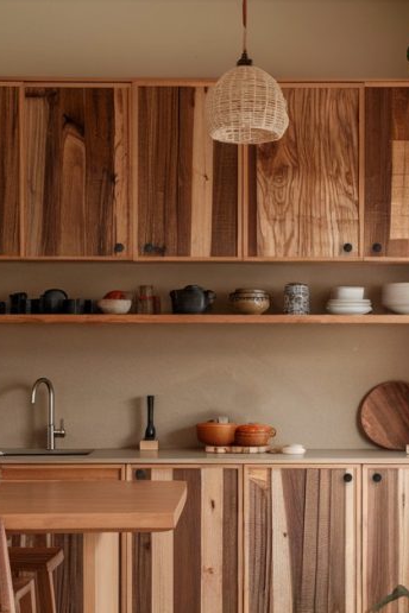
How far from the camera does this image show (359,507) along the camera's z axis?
473 cm

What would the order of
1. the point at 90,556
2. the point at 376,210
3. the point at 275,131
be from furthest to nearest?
1. the point at 376,210
2. the point at 275,131
3. the point at 90,556

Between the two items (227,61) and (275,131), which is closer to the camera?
(275,131)

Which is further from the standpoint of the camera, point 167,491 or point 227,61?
point 227,61

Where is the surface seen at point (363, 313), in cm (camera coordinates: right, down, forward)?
(77, 3, 505)

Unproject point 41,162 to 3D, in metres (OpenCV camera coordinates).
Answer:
(-0.78, -0.68, 5.01)

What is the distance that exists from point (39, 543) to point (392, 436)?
71.8 inches

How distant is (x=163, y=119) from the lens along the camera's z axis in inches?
197

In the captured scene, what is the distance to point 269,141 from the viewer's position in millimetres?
4627

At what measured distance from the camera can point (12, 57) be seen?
5.41 metres

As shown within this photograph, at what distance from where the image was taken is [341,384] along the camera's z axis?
531cm

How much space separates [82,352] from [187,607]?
143 cm

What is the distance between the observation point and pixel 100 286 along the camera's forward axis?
5389 mm

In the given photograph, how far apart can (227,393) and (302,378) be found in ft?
1.29

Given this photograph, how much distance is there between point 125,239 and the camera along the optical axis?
16.4 feet

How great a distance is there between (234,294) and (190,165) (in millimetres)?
654

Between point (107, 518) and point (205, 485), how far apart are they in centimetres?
163

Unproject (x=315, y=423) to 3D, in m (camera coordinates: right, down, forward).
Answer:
(0.57, 0.60, 5.31)

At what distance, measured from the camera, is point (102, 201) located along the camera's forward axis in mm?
5004

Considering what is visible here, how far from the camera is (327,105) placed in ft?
16.3

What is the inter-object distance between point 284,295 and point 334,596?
4.84 feet

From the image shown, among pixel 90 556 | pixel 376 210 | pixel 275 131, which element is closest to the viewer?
pixel 90 556

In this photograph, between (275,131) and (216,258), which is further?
(216,258)
